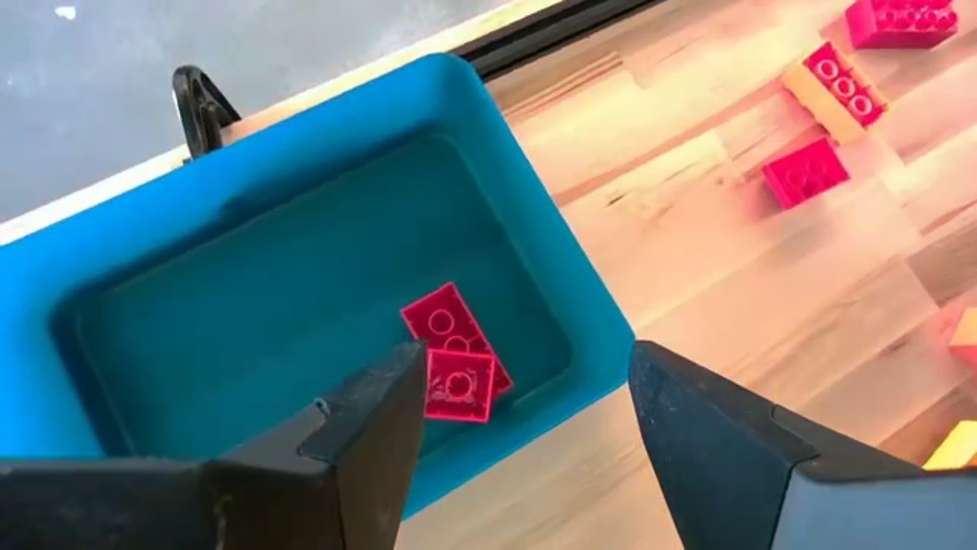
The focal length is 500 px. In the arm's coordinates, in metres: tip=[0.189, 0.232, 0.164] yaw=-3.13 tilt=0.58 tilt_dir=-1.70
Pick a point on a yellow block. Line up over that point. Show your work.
Yellow block: pixel (799, 78)
Going straight down, the gripper lands at: (488, 380)
Error right in the image ≈ 0.210 m
Error up in the image ≈ 0.197 m
Image right, in the arm's axes = (cos(yaw), sin(yaw)) = (cos(-3.13), sin(-3.13)) = (-1.000, -0.012)
Image up, in the arm's axes = (-sin(yaw), cos(yaw)) = (0.012, -1.000)
Move = error right × image right + error up × image up = 0.210 × (-1.000, -0.012) + 0.197 × (0.012, -1.000) = (-0.208, -0.200) m
New position = tip + move = (0.189, 0.232) + (-0.208, -0.200) = (-0.019, 0.032) m
Length of the move = √((-0.208)² + (-0.200)²) = 0.289 m
Lined up to begin with (within 0.02 m)? 0.289 ≥ 0.02, so no
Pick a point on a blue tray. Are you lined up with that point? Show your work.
Blue tray: pixel (202, 300)
Going straight down, the gripper lands at: (488, 380)
Error right in the image ≈ -0.158 m
Error up in the image ≈ 0.045 m
Image right, in the arm's axes = (cos(yaw), sin(yaw)) = (cos(-3.13), sin(-3.13)) = (-1.000, -0.012)
Image up, in the arm's axes = (-sin(yaw), cos(yaw)) = (0.012, -1.000)
Move = error right × image right + error up × image up = -0.158 × (-1.000, -0.012) + 0.045 × (0.012, -1.000) = (0.159, -0.043) m
New position = tip + move = (0.189, 0.232) + (0.159, -0.043) = (0.348, 0.189) m
Length of the move = √(0.159² + (-0.043)²) = 0.165 m
Lined up (within 0.02 m)? 0.165 ≥ 0.02, so no
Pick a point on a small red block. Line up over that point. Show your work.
Small red block: pixel (805, 173)
Going straight down, the gripper lands at: (488, 380)
Error right in the image ≈ 0.200 m
Error up in the image ≈ 0.126 m
Image right, in the arm's axes = (cos(yaw), sin(yaw)) = (cos(-3.13), sin(-3.13)) = (-1.000, -0.012)
Image up, in the arm's axes = (-sin(yaw), cos(yaw)) = (0.012, -1.000)
Move = error right × image right + error up × image up = 0.200 × (-1.000, -0.012) + 0.126 × (0.012, -1.000) = (-0.198, -0.128) m
New position = tip + move = (0.189, 0.232) + (-0.198, -0.128) = (-0.009, 0.104) m
Length of the move = √((-0.198)² + (-0.128)²) = 0.236 m
Lined up to begin with (within 0.02 m)? 0.236 ≥ 0.02, so no
